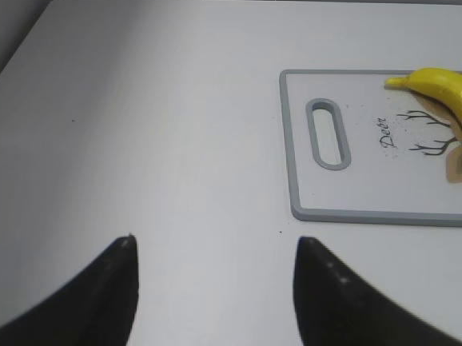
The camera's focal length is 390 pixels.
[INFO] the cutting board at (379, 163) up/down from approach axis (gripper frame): Down 7.7 cm.
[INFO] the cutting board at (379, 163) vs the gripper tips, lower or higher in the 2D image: Higher.
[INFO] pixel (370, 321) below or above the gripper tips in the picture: Below.
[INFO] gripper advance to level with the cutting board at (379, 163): 29.5 cm.
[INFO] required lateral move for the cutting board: Right.
